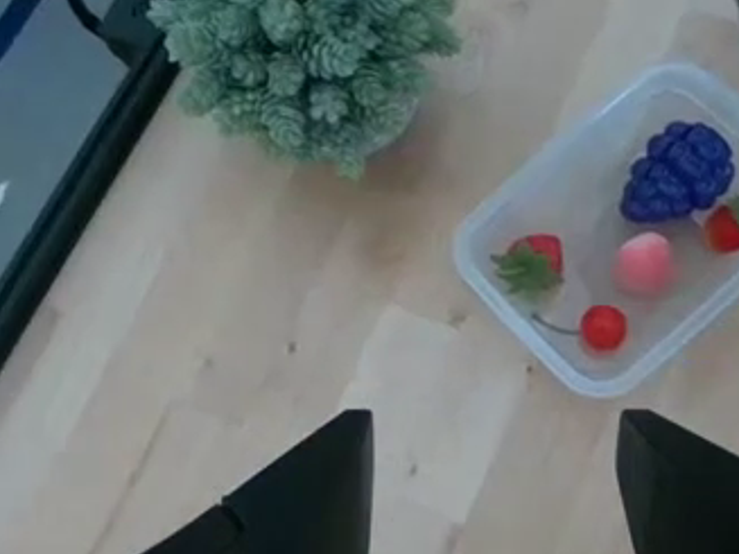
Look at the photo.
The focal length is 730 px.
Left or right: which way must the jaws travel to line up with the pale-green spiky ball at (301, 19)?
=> Left.
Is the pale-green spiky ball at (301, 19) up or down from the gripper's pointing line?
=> Up.
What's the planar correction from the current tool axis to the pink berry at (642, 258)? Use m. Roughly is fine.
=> Right: 0.10 m; down: 0.05 m.
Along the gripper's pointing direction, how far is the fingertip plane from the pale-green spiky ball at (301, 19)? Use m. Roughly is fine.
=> 0.27 m.
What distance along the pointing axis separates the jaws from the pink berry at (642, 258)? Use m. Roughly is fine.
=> 0.28 m.
